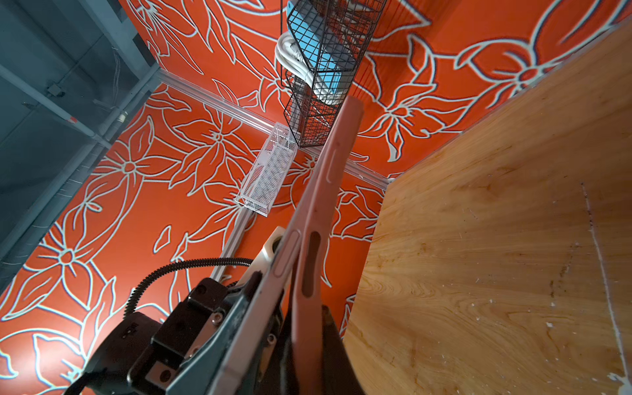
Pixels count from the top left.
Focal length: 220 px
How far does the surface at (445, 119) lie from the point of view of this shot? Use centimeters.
Approximately 51.3 centimeters

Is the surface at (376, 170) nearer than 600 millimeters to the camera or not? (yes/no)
No

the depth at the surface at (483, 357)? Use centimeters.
Approximately 26.0 centimeters

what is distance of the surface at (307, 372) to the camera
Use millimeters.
Approximately 64 millimeters

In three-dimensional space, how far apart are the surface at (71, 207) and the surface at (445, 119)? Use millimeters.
Approximately 1092 millimeters

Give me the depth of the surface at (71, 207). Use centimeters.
Approximately 69.1 centimeters

